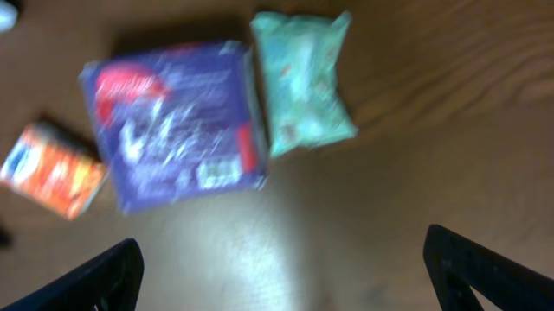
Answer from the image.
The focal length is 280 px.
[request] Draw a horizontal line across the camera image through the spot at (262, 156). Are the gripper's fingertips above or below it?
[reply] In the camera image, the gripper's fingertips are below the spot at (262, 156).
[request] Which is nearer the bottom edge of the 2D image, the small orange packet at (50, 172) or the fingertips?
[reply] The fingertips are closer to the bottom edge than the small orange packet at (50, 172).
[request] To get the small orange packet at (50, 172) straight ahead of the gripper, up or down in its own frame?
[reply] It's down in the gripper's frame.
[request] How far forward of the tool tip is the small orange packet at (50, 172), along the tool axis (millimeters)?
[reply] Still 153 mm.
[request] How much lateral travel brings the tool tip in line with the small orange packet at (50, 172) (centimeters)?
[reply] 20.7 cm to the left, roughly.
